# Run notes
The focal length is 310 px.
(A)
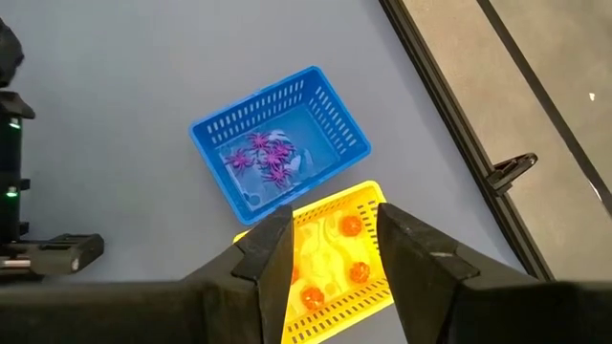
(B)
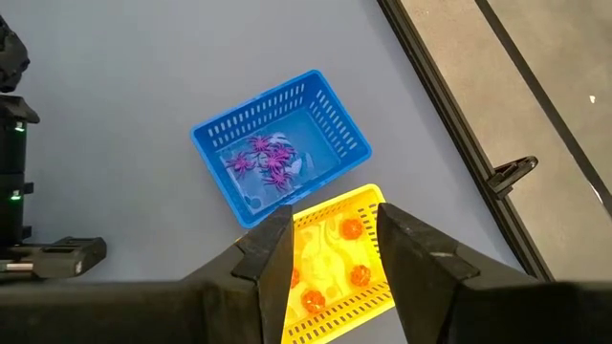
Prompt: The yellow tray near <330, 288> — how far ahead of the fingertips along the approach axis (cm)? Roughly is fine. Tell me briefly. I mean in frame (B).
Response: 17 cm from the fingertips.

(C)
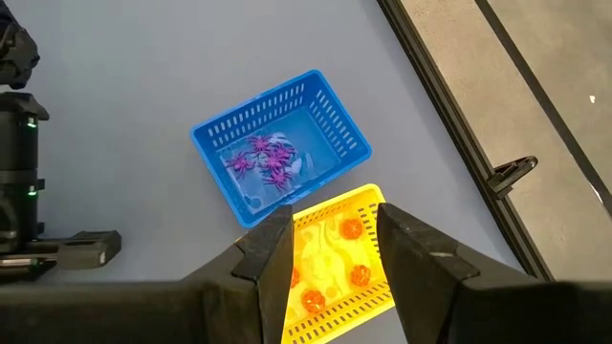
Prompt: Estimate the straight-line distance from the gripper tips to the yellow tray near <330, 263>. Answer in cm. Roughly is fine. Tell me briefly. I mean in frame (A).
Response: I'd put it at 24 cm.

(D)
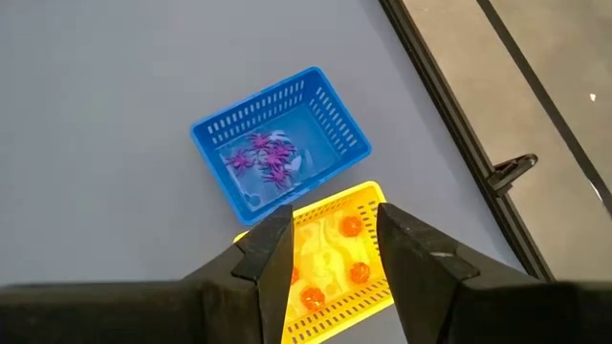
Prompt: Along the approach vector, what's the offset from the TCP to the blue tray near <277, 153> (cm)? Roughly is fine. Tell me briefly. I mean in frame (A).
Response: Something like 25 cm.

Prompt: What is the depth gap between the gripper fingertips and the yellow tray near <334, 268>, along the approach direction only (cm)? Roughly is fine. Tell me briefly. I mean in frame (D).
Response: 18 cm more.

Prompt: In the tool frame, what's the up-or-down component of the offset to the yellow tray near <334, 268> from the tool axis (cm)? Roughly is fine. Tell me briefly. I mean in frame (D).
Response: Should be 16 cm down.

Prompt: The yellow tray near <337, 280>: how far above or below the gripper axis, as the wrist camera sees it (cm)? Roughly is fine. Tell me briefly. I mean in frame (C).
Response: That's 17 cm down, gripper frame.

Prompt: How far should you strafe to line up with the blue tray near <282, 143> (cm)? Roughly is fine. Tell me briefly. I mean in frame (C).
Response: 3 cm to the left to line up with the blue tray near <282, 143>.

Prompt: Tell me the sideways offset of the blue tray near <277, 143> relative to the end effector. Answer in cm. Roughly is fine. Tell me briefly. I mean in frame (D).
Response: It comes to 4 cm to the left.

